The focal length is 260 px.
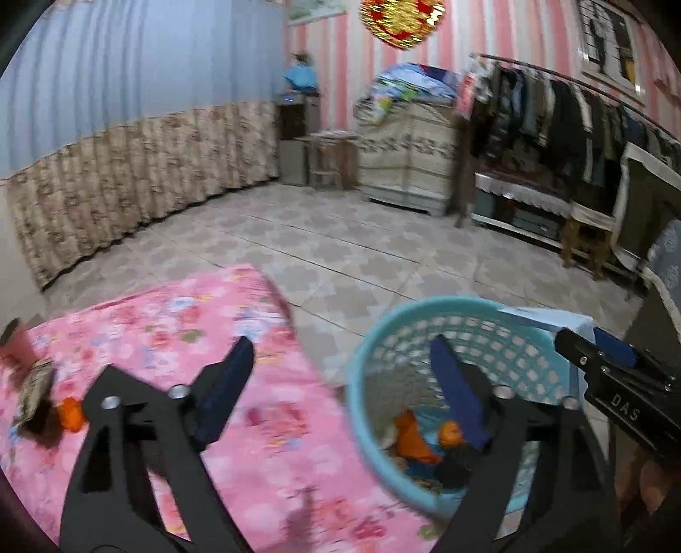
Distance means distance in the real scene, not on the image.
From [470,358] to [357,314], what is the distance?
0.71 metres

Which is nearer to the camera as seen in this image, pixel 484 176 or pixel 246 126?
pixel 484 176

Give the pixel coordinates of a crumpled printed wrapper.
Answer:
(36, 391)

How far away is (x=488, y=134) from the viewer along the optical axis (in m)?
1.45

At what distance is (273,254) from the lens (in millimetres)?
1420

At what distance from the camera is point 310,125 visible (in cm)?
240.8

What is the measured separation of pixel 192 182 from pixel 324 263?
1736 mm

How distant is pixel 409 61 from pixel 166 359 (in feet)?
8.65

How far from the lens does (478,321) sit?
29.4cm

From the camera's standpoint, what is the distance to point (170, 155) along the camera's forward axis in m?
1.83

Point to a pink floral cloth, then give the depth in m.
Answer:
(178, 335), 0.265 m

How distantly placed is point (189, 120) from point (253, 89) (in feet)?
2.58

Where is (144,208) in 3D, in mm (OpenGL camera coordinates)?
(-1716, 548, -1782)

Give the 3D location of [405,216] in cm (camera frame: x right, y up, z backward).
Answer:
(49.1, 41.1, -192.8)

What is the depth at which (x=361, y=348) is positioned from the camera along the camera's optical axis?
233 millimetres

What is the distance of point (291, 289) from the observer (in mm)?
1157

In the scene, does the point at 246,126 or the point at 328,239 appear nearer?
the point at 328,239

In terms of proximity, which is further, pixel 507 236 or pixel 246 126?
pixel 246 126

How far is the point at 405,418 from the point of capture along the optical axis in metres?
0.33
